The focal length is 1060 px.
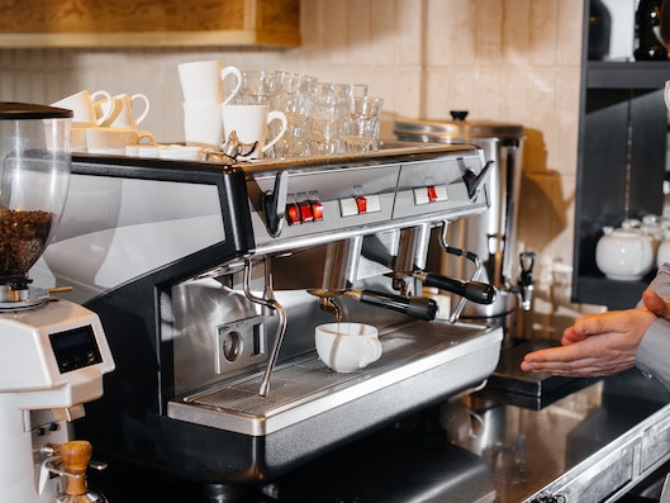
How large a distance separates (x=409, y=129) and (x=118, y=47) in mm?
1258

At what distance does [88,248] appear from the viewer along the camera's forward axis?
1.55m

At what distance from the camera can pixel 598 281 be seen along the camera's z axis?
2.41 m

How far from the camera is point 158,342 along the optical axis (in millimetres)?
1467

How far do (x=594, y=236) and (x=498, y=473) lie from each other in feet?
3.09

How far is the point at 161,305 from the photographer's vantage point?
147 cm

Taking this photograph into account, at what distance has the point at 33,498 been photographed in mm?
1276

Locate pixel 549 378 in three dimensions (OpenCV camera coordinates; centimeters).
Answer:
(44, 26, 218)

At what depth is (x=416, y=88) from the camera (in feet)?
9.44

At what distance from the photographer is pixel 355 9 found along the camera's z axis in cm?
295

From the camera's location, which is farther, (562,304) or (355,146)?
(562,304)

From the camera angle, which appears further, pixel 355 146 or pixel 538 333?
pixel 538 333

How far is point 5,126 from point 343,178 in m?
0.52

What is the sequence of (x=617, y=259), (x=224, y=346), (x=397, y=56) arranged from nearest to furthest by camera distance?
1. (x=224, y=346)
2. (x=617, y=259)
3. (x=397, y=56)

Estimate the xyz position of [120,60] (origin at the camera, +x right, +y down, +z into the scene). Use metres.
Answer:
(-0.68, -0.61, 3.36)

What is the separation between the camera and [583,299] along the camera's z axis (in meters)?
2.44

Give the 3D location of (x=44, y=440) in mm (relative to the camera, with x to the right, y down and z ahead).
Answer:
(-356, 231, 1304)

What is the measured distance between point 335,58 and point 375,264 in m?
1.30

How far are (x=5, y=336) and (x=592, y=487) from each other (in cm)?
102

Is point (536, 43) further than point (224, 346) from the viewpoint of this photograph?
Yes

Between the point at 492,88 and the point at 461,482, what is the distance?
4.58 ft

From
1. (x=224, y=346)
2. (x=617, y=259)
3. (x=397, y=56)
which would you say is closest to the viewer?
(x=224, y=346)

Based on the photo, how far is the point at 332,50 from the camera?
2998 mm
